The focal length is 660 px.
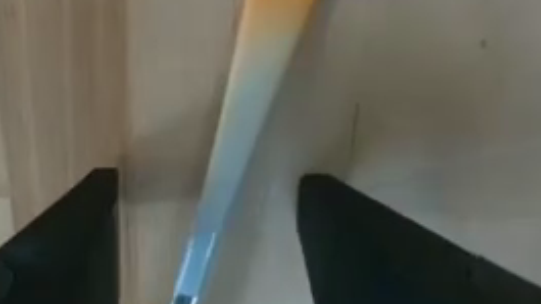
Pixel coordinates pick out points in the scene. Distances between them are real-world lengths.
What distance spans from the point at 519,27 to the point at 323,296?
4.6 centimetres

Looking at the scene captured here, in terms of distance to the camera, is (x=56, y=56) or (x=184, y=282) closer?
(x=56, y=56)

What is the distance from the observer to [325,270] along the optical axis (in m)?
0.099

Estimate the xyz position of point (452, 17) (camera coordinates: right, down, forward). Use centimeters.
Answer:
(2.4, -1.8, 9.3)

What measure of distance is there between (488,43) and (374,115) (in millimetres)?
18

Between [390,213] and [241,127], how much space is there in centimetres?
2.4

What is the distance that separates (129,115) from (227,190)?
0.020 meters

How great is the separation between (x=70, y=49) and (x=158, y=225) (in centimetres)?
3.3

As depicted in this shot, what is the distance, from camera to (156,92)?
3.77 inches

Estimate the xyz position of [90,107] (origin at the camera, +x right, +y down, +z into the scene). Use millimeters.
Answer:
(-27, -7, 96)

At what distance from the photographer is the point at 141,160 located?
0.332 ft

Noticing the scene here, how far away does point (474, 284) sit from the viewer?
0.243 feet

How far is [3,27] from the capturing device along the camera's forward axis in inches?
3.50

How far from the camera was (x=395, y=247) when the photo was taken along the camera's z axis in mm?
82

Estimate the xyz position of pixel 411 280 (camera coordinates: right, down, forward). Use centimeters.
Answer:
(1.4, 1.3, 7.5)

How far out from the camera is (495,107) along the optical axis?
0.101 m

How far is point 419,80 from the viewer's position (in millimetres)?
98

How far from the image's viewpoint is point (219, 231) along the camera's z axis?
0.357 ft

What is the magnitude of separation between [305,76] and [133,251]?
41 mm
